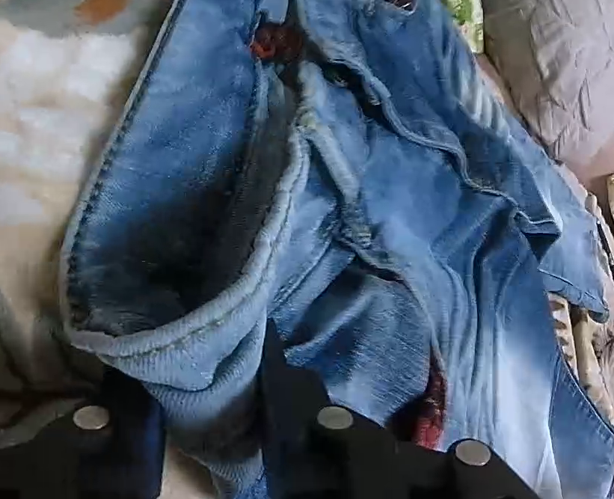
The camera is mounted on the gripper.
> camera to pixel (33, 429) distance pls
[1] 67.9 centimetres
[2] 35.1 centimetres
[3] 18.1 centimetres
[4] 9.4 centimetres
4
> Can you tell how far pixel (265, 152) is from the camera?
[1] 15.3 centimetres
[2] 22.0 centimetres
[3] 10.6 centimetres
1
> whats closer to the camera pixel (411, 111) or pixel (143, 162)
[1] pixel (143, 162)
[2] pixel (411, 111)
1
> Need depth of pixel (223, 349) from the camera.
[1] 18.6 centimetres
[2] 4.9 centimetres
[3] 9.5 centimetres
3
